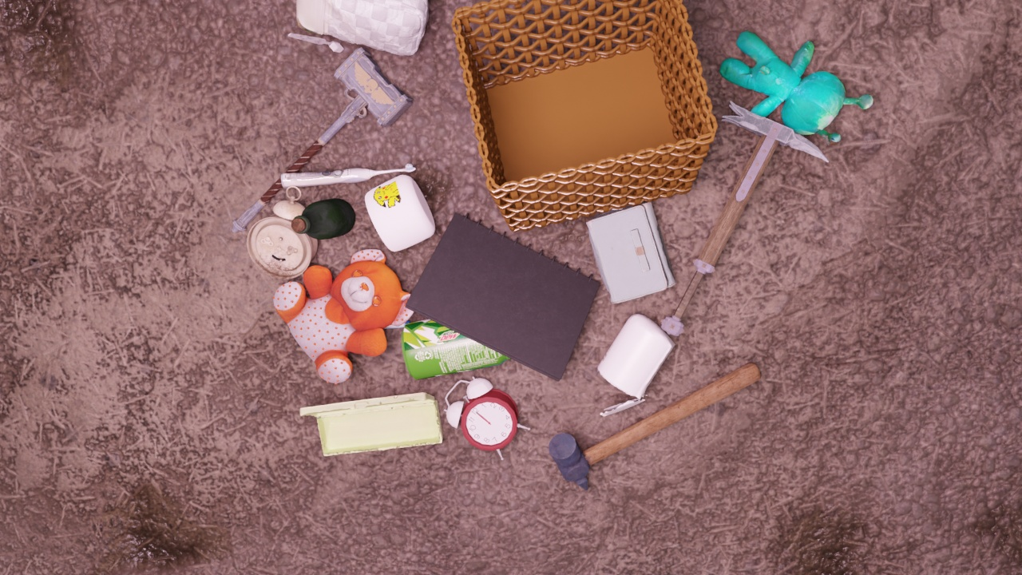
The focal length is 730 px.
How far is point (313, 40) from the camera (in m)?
0.939
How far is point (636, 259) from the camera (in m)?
1.005
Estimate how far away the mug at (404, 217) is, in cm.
102.3
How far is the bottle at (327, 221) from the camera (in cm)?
98.4
